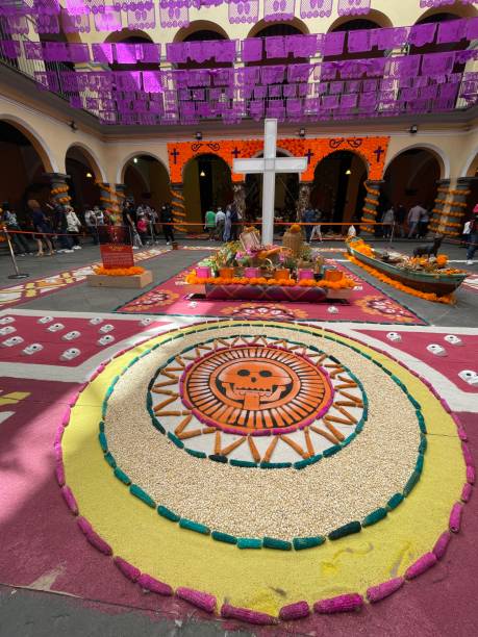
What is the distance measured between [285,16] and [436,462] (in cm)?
1494

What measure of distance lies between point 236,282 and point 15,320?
3.17m

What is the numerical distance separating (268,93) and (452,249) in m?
9.50

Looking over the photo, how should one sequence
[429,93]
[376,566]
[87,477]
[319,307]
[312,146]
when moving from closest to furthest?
[376,566]
[87,477]
[319,307]
[429,93]
[312,146]

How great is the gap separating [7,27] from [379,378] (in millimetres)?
13390

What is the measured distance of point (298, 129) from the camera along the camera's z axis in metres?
12.5

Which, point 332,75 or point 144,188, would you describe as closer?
point 332,75

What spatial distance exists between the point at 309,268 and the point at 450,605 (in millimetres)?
4343

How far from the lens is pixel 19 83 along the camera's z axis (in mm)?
8477

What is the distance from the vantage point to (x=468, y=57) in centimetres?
908

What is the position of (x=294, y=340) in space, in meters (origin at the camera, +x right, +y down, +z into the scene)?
(0.60, 0.24, 3.12)

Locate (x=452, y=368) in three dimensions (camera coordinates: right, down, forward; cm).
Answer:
(198, 47, 268)

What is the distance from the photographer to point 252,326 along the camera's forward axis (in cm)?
355

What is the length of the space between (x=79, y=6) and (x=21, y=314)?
1033 centimetres

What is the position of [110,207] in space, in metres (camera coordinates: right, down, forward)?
(-6.18, -5.35, 13.94)

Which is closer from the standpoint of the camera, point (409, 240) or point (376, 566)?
point (376, 566)

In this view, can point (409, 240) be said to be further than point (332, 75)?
Yes

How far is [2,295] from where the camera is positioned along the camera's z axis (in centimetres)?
500

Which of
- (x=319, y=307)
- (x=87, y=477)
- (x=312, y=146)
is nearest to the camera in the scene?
(x=87, y=477)

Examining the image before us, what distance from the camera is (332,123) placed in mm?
12133

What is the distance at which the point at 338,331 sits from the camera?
11.3 ft

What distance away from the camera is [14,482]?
1.59 meters

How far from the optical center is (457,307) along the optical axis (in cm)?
437
